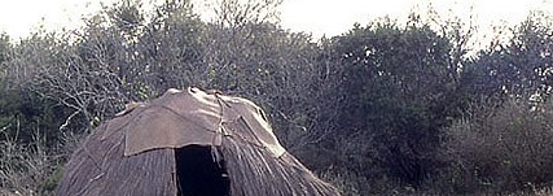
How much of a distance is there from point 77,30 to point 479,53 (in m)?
10.3

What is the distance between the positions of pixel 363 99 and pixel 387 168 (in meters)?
1.79

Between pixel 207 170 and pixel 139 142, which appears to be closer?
pixel 139 142

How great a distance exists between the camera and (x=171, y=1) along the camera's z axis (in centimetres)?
2196

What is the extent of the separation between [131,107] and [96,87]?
662 centimetres

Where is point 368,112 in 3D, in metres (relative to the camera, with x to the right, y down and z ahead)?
(2.22, 0.35, 22.05)

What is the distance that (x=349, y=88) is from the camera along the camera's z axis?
73.9ft

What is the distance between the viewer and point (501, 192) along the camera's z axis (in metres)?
18.0

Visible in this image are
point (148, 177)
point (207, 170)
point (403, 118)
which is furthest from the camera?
point (403, 118)

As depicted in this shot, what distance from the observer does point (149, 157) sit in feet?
45.6

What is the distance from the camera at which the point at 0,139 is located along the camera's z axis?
21.7 meters

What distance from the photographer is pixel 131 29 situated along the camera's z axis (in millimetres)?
21849

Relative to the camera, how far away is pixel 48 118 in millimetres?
22284

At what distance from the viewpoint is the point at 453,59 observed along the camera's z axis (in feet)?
76.0

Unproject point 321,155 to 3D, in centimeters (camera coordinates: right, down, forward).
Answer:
(108, 137, 2184)

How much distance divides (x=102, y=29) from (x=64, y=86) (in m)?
1.69

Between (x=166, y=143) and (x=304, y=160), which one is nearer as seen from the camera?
(x=166, y=143)

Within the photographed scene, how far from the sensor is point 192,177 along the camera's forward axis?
17.2 meters

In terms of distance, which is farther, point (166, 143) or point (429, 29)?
point (429, 29)

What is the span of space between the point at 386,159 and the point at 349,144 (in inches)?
42.8

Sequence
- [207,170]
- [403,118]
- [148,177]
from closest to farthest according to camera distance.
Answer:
1. [148,177]
2. [207,170]
3. [403,118]

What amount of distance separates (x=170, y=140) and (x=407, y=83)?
31.4 feet

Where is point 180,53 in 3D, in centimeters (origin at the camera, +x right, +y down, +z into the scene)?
(-230, -106, 2167)
